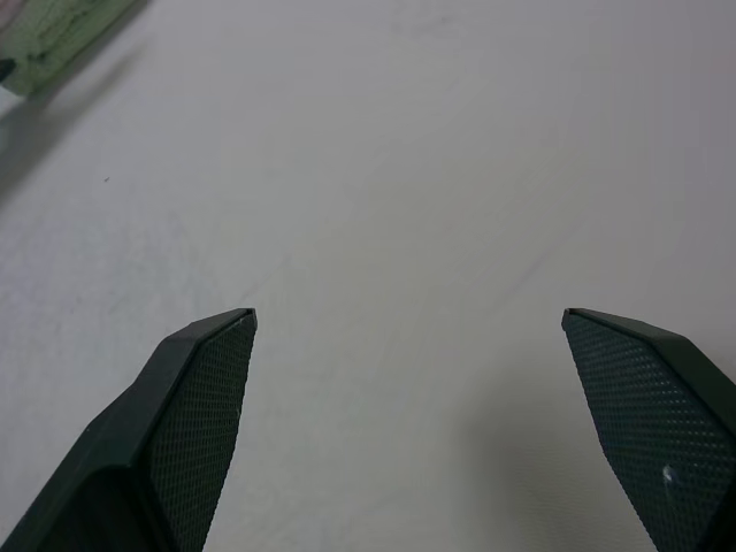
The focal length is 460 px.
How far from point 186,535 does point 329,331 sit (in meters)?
0.10

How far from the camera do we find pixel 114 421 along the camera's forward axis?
6.0 cm

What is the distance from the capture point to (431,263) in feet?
0.53

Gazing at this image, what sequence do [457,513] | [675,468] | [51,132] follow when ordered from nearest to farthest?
[675,468], [457,513], [51,132]

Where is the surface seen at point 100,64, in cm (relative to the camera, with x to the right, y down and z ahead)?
(-21.7, -17.5, 36.3)

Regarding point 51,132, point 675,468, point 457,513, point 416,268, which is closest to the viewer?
point 675,468

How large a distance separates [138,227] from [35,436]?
10.6 cm

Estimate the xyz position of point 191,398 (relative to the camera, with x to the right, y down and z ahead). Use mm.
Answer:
(-26, 18, 67)

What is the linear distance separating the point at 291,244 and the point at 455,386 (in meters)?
0.09

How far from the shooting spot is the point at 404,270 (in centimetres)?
16.2

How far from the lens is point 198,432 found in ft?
0.23

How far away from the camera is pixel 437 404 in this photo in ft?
0.44

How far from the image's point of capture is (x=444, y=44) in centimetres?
22.2

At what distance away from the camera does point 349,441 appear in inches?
5.45

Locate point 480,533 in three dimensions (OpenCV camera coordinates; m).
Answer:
(0.028, 0.063, 0.111)

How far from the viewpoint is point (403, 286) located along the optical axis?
159 mm

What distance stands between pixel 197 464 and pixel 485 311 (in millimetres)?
101

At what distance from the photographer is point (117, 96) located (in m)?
0.32

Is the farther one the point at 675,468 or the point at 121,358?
the point at 121,358

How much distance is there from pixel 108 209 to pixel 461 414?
224mm

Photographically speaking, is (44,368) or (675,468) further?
(44,368)

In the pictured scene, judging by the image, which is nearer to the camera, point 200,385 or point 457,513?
point 200,385
